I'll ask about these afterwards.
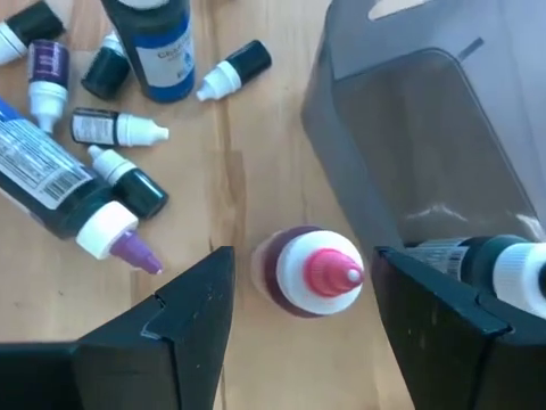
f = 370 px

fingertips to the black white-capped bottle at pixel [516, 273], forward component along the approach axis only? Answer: 1.4cm
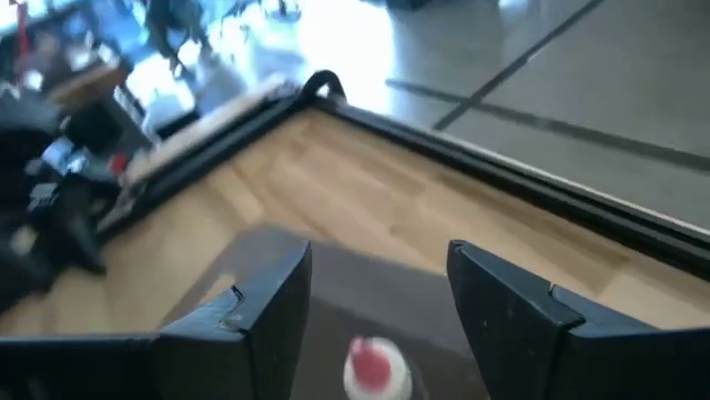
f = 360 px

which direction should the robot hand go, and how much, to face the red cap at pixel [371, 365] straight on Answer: 0.3cm to the left / 5.9cm down
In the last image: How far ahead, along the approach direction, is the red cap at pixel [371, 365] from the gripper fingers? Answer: 1.9cm
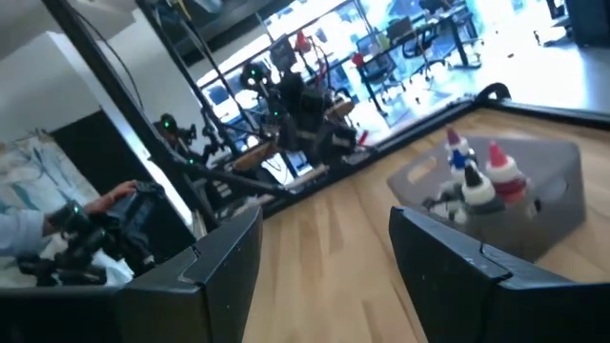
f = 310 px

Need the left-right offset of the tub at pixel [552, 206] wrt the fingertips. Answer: 23.5cm to the right
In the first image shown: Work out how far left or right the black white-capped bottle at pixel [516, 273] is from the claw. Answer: 7.1cm to the right
